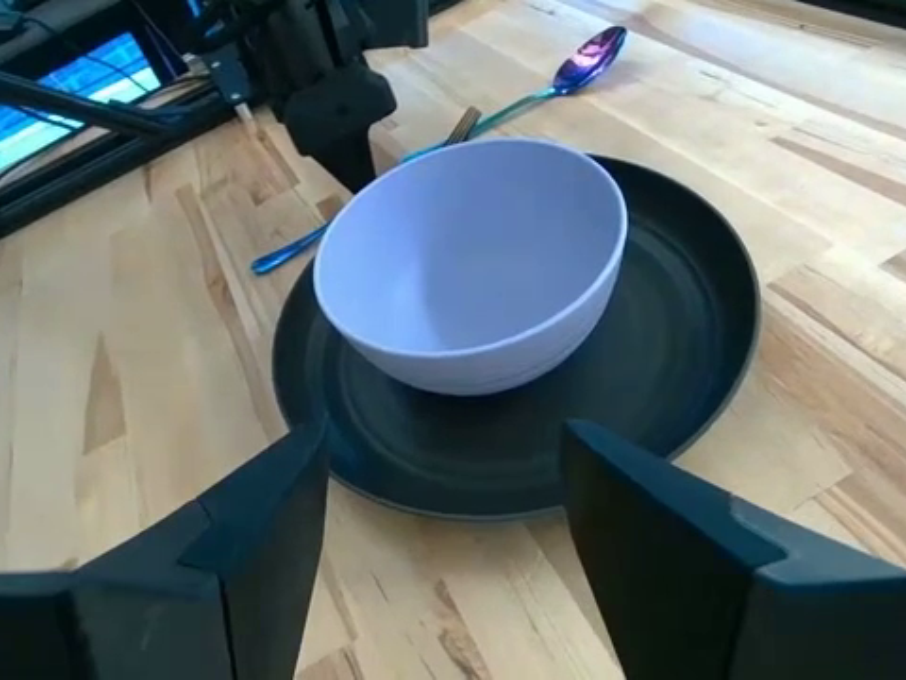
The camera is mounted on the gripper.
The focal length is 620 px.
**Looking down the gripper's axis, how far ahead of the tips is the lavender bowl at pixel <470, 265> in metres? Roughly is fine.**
About 0.26 meters

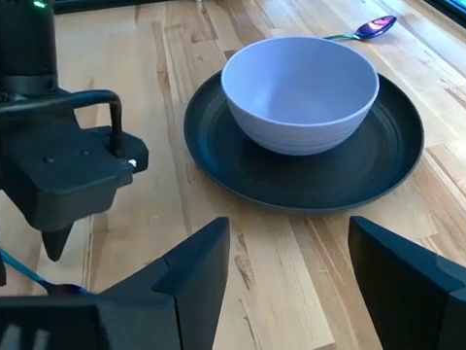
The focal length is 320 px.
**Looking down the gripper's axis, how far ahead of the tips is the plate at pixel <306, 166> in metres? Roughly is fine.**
About 0.22 meters

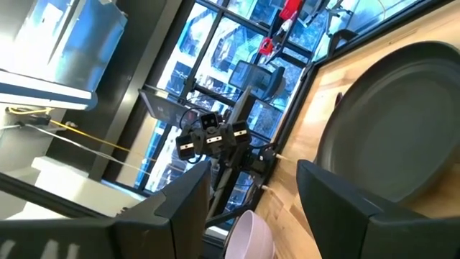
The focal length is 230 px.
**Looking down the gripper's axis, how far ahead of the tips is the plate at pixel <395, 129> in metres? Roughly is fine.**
About 0.21 meters

